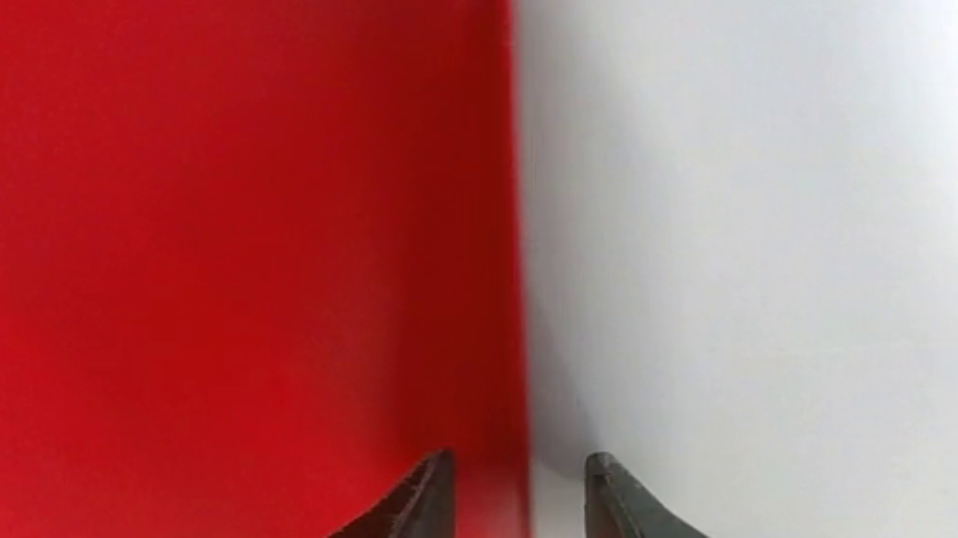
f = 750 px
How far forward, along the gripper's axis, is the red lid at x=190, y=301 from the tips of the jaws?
The red lid at x=190, y=301: 2.4 cm.
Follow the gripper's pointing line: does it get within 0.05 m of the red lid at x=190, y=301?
no
